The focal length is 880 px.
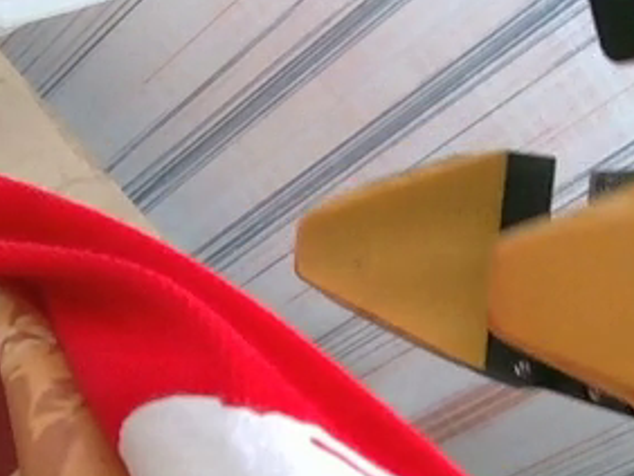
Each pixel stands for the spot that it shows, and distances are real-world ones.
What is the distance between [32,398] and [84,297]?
0.01 meters

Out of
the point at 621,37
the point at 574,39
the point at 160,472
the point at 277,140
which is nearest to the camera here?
the point at 160,472

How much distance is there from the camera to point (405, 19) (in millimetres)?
606

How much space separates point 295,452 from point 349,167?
1.916 ft

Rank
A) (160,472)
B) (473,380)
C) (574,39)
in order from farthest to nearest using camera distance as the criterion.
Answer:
(473,380), (574,39), (160,472)

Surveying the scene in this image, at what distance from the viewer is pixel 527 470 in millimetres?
729

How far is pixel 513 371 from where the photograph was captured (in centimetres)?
24.2

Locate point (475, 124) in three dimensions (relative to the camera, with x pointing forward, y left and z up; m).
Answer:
(0.626, -0.108, 0.077)

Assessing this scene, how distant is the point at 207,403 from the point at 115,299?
0.02 meters

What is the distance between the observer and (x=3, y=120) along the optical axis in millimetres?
542

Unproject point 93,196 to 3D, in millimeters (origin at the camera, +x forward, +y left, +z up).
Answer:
(576, 149, 27)

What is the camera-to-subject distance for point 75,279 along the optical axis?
3.73 inches

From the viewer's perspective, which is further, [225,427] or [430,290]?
[430,290]

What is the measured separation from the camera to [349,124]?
640mm

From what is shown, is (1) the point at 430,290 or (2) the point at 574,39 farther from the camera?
(2) the point at 574,39

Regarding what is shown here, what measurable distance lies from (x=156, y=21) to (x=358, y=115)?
0.16 m

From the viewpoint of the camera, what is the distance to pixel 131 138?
0.67 m

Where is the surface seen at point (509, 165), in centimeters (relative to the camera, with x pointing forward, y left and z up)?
(23.6, -5.0, 1.9)

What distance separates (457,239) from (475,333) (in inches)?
1.02

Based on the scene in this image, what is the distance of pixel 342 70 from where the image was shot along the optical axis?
24.66 inches

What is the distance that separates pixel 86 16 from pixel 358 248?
18.98 inches

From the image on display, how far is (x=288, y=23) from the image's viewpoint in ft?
2.03

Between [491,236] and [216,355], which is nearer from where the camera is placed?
[216,355]
